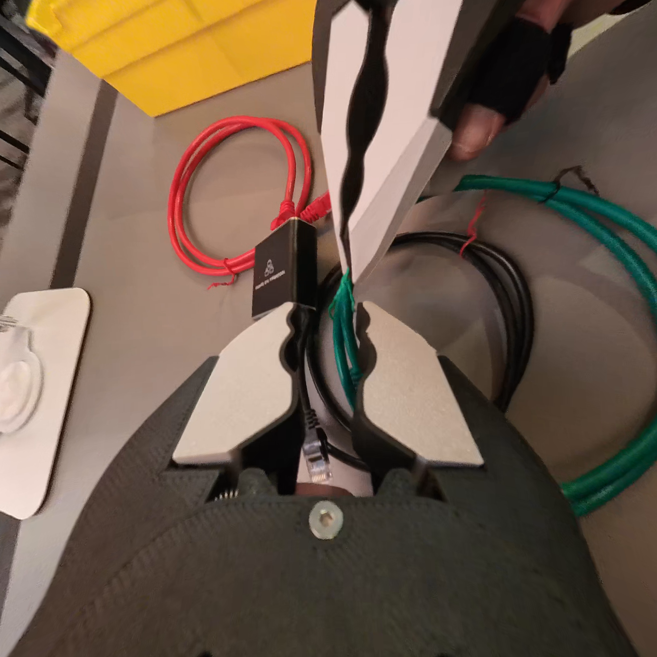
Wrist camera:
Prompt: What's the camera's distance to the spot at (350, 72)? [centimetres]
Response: The spot at (350, 72) lies at roughly 10.5 cm from the camera.

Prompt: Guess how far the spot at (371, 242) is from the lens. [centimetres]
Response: The spot at (371, 242) lies at roughly 11.3 cm from the camera.

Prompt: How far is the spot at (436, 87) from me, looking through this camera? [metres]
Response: Along the camera's viewing axis, the spot at (436, 87) is 0.081 m out.

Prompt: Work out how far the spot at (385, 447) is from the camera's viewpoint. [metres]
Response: Measured from the camera, the spot at (385, 447) is 0.066 m away.

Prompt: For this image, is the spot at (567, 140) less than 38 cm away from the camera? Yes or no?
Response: yes

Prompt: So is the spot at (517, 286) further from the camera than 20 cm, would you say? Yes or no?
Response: no

